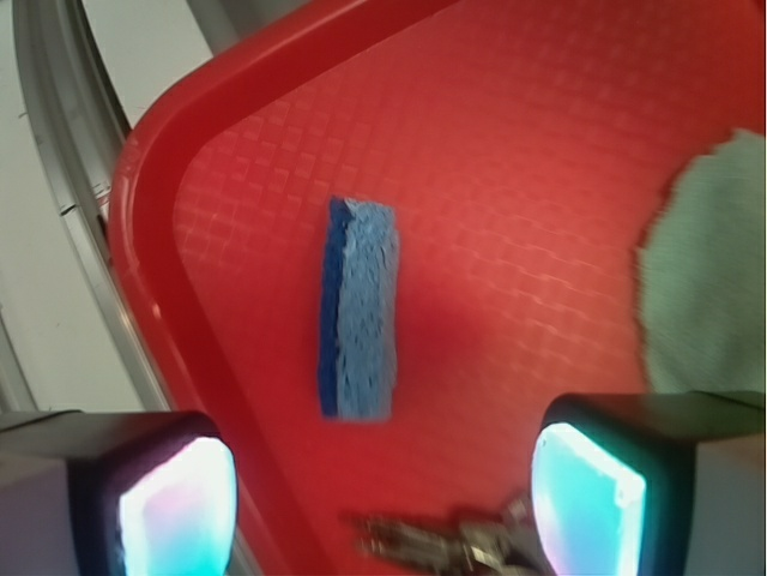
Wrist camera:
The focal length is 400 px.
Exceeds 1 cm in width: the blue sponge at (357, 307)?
Yep.

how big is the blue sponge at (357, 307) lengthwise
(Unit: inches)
2.6 in.

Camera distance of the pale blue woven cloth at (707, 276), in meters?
Its depth is about 0.122 m.

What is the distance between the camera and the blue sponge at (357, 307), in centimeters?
That's 11.9 cm.

